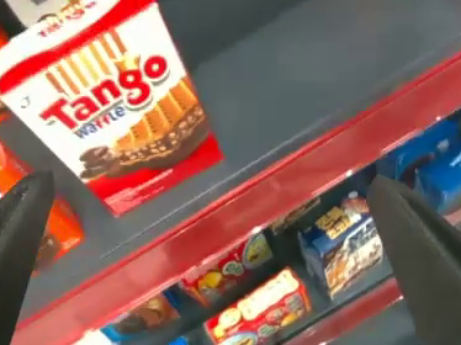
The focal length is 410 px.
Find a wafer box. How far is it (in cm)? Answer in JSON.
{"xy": [93, 79], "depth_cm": 22.4}
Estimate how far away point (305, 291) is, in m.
0.569
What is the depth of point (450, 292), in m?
0.085
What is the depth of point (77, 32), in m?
0.216
